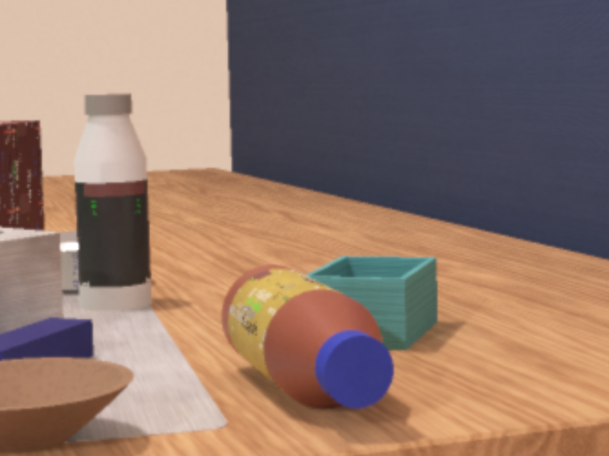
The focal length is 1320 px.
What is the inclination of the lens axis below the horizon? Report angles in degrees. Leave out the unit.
7
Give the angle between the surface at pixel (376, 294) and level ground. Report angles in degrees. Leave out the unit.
90
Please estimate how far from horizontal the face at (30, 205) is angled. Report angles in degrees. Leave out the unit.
90
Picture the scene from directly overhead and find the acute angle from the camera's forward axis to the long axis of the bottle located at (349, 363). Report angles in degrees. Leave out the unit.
16
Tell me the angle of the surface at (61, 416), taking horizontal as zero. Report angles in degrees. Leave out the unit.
43
